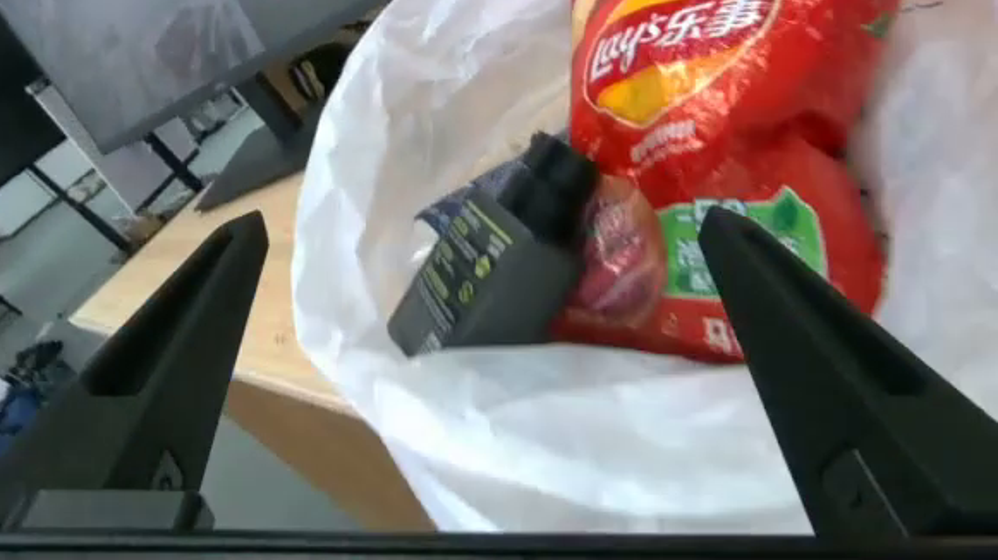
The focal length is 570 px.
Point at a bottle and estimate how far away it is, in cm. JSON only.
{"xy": [495, 279], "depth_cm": 20.8}
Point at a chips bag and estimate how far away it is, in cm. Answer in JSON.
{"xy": [729, 30], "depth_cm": 20.3}
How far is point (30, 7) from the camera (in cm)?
66.9
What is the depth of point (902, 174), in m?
0.18
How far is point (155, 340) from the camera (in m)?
0.09
